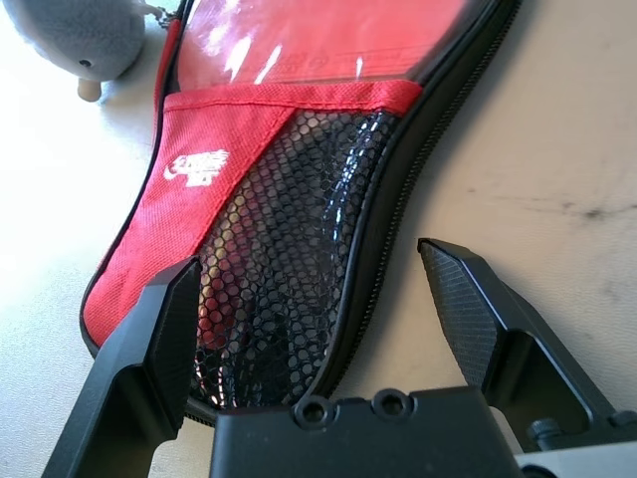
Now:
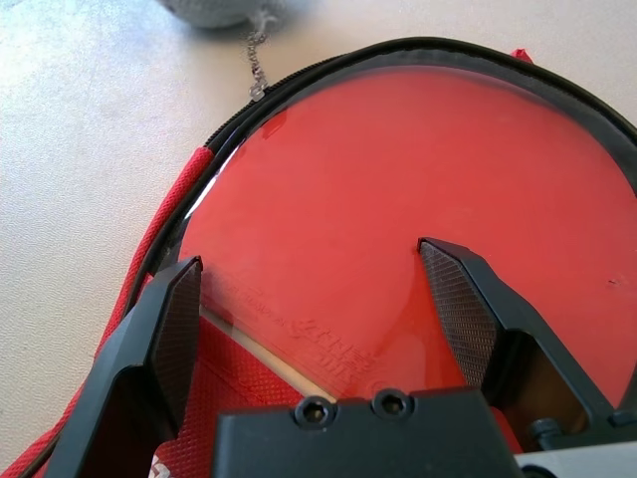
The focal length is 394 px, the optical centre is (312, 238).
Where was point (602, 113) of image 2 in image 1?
out of view
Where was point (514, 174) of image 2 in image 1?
out of view
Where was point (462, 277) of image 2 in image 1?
on the gripper
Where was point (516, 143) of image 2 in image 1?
out of view
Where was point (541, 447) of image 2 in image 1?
on the gripper
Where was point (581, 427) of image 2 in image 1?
on the gripper
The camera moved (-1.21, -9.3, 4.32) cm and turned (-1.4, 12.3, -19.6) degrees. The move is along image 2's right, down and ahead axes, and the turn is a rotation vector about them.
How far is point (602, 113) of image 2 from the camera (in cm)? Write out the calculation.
Match in image 1: out of view, so can't triangulate
Depth by eye ≈ 14.4 cm
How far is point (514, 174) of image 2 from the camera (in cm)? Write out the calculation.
Match in image 1: out of view, so can't triangulate
Depth by eye ≈ 13.9 cm
